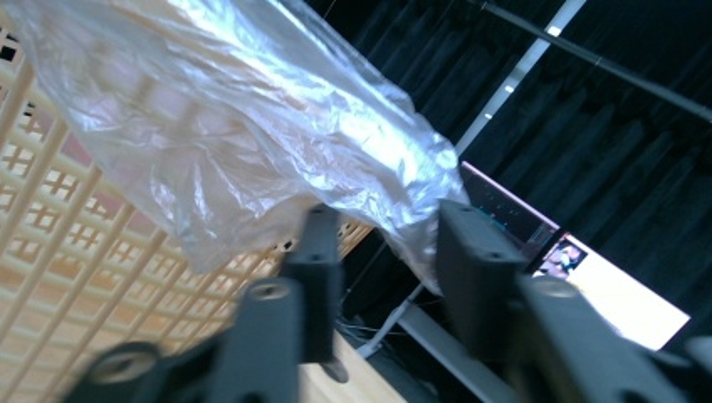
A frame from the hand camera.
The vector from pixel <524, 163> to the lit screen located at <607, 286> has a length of 0.75 meters.
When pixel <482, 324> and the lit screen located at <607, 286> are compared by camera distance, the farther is the lit screen located at <607, 286>.
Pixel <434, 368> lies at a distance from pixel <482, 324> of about 2.29 meters.
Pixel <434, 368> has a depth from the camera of 2.11 meters.
